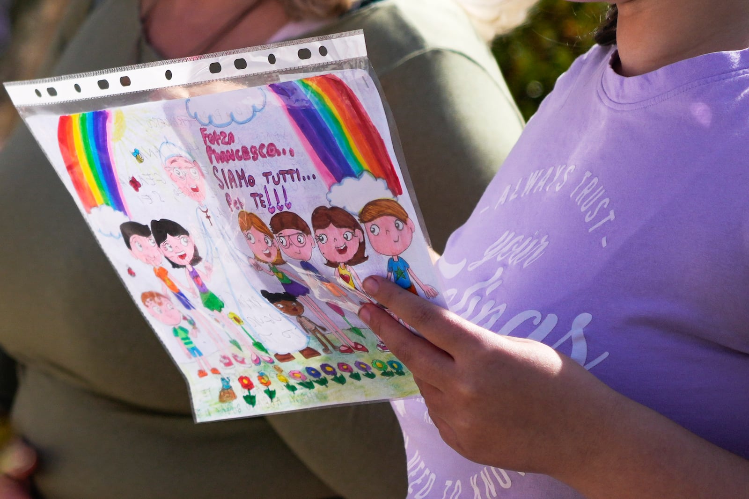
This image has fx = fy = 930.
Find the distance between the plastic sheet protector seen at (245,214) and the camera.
64.6 centimetres

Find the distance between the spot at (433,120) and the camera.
94.5 centimetres

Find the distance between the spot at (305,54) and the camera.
58.0 centimetres

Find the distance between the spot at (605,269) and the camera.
61.3 centimetres

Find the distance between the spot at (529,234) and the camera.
67.2 centimetres

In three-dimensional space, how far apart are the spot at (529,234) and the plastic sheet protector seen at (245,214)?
20.3 centimetres

